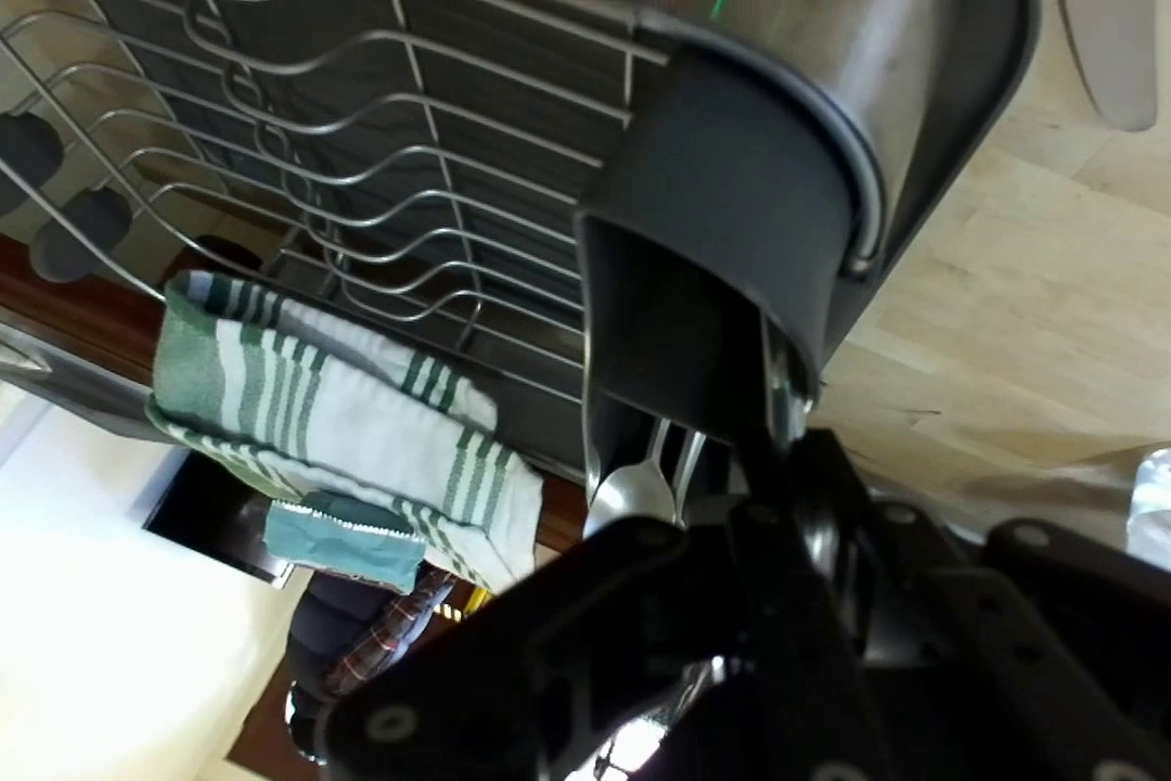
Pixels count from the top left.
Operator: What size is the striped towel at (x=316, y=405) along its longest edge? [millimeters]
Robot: 229
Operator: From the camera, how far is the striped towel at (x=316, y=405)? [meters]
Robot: 0.435
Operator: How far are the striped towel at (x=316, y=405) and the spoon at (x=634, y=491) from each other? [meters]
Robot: 0.218
